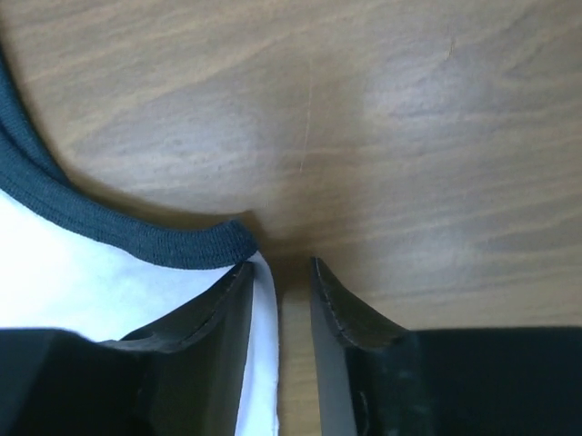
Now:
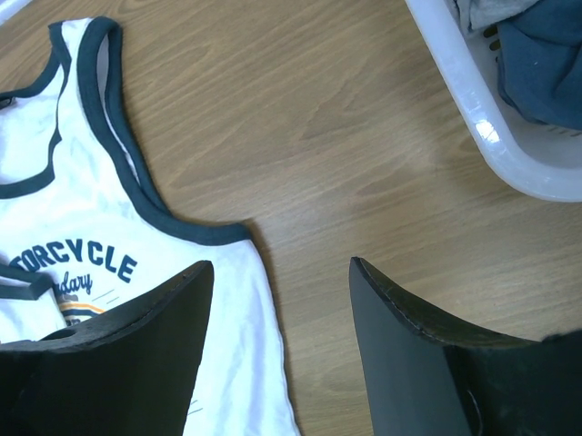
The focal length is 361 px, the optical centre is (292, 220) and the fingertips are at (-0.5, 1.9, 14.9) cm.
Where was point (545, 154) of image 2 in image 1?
out of view
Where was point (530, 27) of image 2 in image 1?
out of view
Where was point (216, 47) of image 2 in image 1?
out of view
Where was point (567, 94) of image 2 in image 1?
out of view
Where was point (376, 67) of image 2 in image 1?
out of view
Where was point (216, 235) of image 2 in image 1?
[183, 248]
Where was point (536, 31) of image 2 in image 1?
out of view
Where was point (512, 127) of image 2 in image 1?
out of view
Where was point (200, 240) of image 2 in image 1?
[142, 251]
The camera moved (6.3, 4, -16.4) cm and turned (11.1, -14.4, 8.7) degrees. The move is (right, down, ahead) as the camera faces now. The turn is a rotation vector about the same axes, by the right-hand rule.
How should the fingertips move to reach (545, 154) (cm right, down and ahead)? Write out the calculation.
Same point in image 1: out of view, so can't triangulate
Depth by eye ≈ 23.2 cm
Right of the camera ≈ 16.5 cm
Down from the camera ≈ -4.3 cm
Offset = (right, down, depth) - fingertips = (16.5, -4.3, 23.2) - (-0.5, 1.9, 14.9) = (17.0, -6.2, 8.3) cm
Between the fingers? no
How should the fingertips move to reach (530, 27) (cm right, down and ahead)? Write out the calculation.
Same point in image 1: out of view, so can't triangulate
Depth by eye ≈ 20.0 cm
Right of the camera ≈ 13.4 cm
Down from the camera ≈ -10.9 cm
Offset = (right, down, depth) - fingertips = (13.4, -10.9, 20.0) - (-0.5, 1.9, 14.9) = (13.9, -12.8, 5.1) cm
Between the fingers? no
